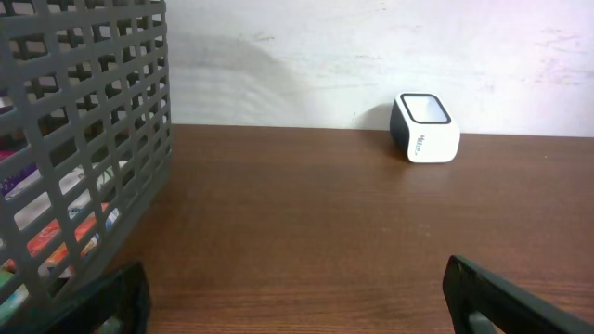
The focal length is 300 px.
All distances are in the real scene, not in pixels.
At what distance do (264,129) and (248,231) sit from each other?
0.30 meters

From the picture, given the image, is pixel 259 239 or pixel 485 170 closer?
pixel 259 239

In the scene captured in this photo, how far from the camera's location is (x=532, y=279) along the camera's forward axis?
31.4cm

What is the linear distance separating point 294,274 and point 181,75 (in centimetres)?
45.4

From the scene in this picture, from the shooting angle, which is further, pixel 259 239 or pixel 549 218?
pixel 549 218

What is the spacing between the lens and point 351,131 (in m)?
0.63

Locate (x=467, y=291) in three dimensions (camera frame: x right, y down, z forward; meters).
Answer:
(0.047, 0.034, 0.083)

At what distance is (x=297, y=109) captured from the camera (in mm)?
621

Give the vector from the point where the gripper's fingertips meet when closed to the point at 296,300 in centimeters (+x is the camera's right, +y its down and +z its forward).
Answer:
(-0.1, 9.1, 18.8)

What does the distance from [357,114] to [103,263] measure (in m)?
0.50

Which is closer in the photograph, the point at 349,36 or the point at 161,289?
the point at 161,289

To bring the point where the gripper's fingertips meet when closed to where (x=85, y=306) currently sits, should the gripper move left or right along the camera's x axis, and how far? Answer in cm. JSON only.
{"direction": "left", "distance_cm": 4.8}

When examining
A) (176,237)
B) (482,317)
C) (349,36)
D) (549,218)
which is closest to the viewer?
(482,317)

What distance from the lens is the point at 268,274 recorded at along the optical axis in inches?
12.07

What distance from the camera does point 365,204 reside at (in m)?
0.41

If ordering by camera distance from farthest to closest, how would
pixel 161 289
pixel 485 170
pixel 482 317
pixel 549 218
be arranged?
pixel 485 170 > pixel 549 218 > pixel 161 289 > pixel 482 317

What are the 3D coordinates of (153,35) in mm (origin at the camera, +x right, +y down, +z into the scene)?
(-161, -147, 333)

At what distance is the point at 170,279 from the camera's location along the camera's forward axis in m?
0.30

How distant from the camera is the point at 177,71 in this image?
578 millimetres

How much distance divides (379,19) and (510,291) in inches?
21.86

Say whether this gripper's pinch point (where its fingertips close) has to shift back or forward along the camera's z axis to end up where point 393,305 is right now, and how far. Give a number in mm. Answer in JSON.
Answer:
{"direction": "forward", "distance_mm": 186}

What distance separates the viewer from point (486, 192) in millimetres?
452

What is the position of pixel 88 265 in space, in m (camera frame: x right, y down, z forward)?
(-0.186, 0.087, 0.265)

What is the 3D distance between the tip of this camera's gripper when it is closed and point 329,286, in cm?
22.1

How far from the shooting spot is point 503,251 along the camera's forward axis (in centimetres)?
34.7

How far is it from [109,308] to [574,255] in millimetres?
463

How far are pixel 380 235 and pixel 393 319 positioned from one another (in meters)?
0.11
